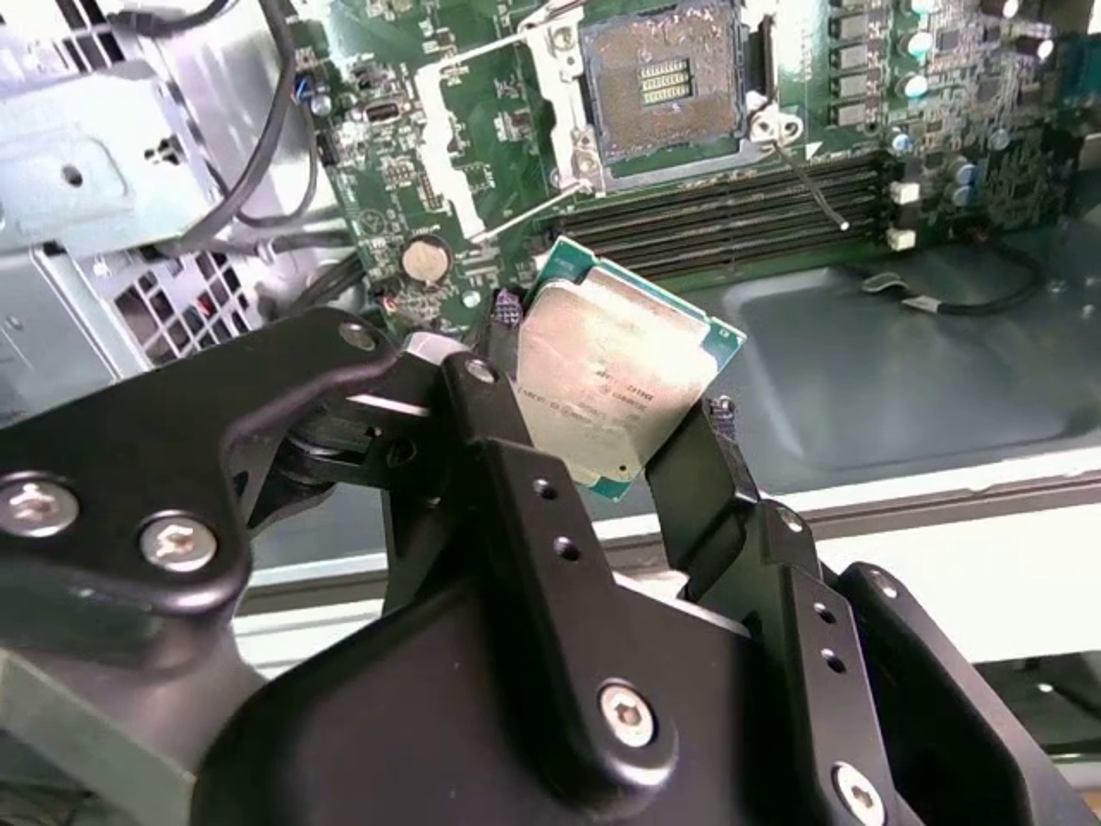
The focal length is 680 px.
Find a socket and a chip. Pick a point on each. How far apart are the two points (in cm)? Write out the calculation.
Socket: at (663, 83), depth ≈ 26.1 cm
Chip: at (611, 388), depth ≈ 14.8 cm
Gap in the image plane ≈ 12.4 cm
Depth gap = 26.1 − 14.8 = 11.3 cm
Distance = √(gap in the image plane² + depth gap²) = √(12.4² + 11.3²) = 16.8 cm
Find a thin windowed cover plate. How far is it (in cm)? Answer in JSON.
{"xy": [451, 155], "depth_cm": 28.0}
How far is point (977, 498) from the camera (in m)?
0.184
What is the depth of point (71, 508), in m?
0.060
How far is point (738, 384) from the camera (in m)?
0.252
